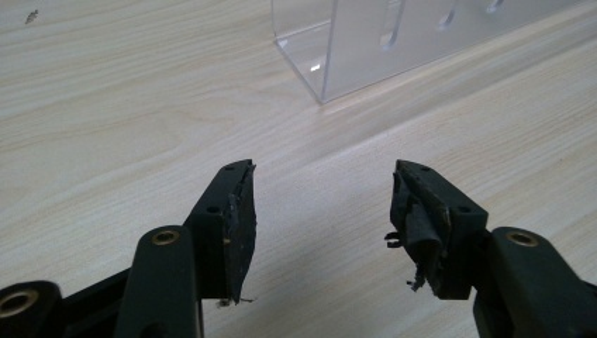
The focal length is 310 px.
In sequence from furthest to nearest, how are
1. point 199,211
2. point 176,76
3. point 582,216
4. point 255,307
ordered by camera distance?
point 176,76 → point 582,216 → point 255,307 → point 199,211

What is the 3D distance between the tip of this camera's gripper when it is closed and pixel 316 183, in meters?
0.044

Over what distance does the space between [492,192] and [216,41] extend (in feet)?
0.631

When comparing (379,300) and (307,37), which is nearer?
(379,300)

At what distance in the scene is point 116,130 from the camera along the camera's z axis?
0.561ft

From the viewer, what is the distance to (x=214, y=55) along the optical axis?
202 millimetres

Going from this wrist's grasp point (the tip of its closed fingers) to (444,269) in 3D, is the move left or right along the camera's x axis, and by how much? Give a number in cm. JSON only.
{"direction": "right", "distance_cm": 2.6}

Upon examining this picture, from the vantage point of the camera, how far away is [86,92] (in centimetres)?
18.4

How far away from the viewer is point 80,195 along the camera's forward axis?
0.497 ft

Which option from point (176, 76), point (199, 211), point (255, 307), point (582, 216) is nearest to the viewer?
point (199, 211)

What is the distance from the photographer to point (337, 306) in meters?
0.129

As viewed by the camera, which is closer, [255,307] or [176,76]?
[255,307]

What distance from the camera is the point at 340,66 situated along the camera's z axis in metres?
0.157

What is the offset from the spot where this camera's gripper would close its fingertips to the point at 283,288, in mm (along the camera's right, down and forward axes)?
(-16, 44, 19)

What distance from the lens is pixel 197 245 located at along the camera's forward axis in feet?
0.237

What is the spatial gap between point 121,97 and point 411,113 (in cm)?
17.4

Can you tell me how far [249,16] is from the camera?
223mm

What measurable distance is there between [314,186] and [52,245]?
0.125 m

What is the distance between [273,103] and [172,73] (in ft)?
0.228

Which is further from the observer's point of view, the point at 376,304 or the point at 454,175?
the point at 454,175

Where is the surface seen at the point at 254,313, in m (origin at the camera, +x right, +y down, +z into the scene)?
(-0.019, 0.060, 0.127)

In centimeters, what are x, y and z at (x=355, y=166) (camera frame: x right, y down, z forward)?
(3.0, -0.1, 16.2)

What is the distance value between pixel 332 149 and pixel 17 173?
16.5 centimetres

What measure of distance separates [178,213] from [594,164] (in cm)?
22.2

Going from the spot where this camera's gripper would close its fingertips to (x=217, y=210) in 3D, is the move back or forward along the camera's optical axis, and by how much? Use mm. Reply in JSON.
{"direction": "back", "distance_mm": 40}

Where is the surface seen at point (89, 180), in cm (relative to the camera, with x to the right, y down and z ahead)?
(-10.7, 0.6, 15.6)

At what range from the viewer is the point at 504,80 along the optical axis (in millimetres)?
196
